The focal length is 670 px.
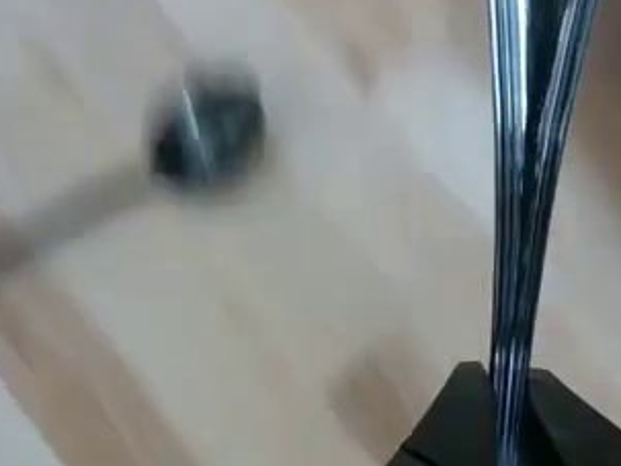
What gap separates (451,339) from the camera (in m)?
0.247

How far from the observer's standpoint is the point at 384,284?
0.834 ft

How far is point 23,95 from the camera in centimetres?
29.0

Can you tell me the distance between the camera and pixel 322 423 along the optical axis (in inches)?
9.83

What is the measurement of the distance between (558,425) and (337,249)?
0.188 metres

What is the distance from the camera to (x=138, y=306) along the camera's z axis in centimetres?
26.9

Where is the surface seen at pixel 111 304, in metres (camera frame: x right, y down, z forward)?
(-0.073, 0.028, 0.270)

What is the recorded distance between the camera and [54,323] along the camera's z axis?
27.3cm

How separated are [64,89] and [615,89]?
21.6cm

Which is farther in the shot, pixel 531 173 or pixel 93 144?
pixel 93 144

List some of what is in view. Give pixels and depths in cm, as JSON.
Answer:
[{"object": "thin metal utensil handle", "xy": [511, 218], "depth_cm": 9.2}]

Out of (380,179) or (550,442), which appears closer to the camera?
(550,442)

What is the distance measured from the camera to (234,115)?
10.03 inches

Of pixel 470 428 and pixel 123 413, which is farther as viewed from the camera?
pixel 123 413

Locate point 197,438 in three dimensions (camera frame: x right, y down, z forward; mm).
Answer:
(-41, 77, 257)

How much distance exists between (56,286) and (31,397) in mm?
42

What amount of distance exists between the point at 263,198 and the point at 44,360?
102mm

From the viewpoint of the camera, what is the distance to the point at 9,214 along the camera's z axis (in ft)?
0.927
